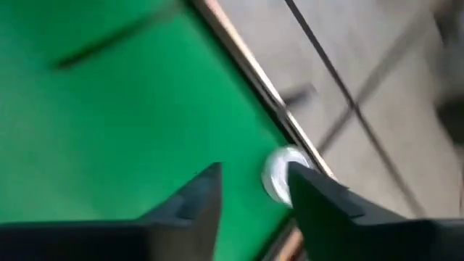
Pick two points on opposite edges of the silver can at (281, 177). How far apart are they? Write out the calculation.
Physical span ≈ 9.3 cm
Edges: (271, 197), (298, 148)
Span in pixels = √((298 - 271)² + (197 - 148)²) = 56 px
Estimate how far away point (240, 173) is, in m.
0.362
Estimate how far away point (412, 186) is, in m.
1.926
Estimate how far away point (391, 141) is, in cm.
186.8
